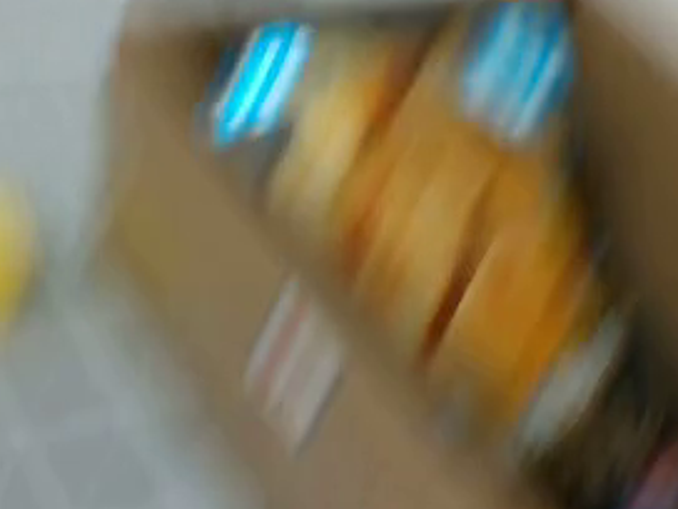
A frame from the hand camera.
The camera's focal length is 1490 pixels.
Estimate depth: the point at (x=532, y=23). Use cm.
60.6
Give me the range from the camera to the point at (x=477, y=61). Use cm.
58.6
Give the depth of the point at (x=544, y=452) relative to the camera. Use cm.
53.4
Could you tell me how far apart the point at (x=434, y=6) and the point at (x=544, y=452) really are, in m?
0.180
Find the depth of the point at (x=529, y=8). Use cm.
60.7
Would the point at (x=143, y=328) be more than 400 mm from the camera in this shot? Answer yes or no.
Yes.
